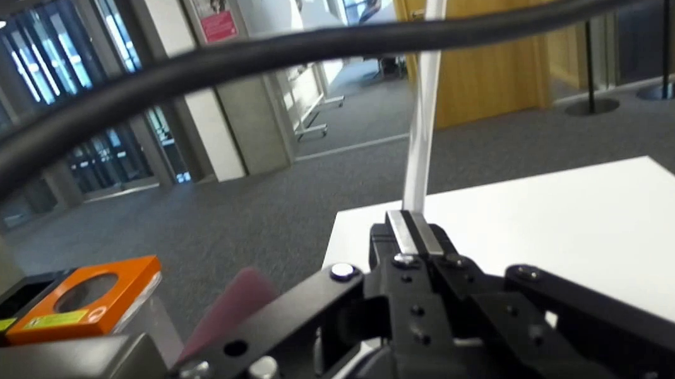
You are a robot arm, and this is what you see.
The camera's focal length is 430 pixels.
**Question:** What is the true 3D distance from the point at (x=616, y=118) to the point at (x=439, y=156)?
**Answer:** My estimate is 1.22 meters.

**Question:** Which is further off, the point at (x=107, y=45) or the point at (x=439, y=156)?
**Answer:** The point at (x=107, y=45) is deeper.

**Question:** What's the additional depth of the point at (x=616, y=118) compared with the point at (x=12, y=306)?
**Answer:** The gap is 1.79 meters.

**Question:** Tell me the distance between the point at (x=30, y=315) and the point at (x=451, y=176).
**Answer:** Around 2.48 meters, point to point.

